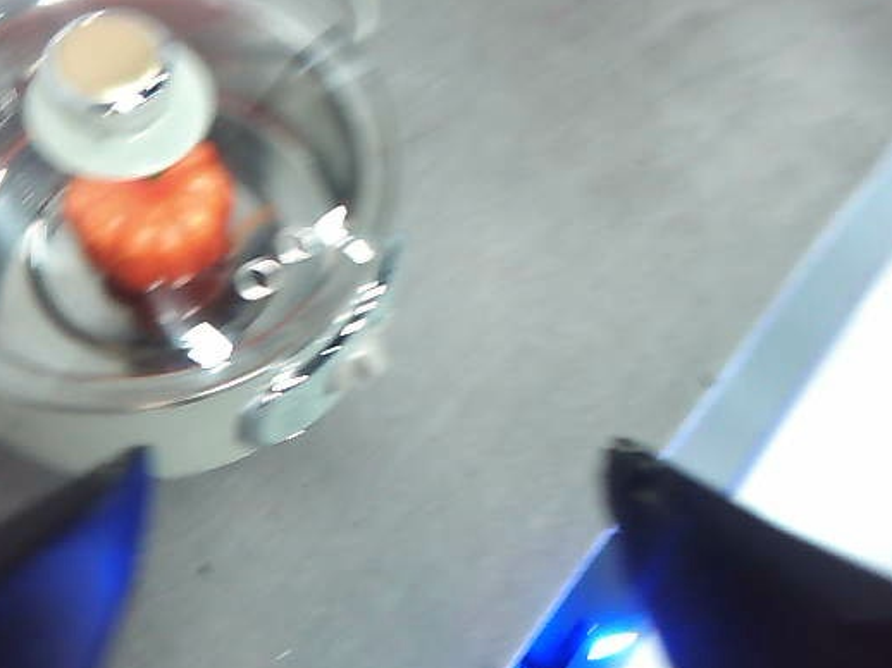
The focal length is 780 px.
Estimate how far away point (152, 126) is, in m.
0.314
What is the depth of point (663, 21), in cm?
60.3
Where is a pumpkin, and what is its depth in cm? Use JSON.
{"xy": [154, 219], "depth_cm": 38.6}
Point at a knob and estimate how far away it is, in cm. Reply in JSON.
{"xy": [121, 83], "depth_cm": 29.6}
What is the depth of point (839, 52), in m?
0.611
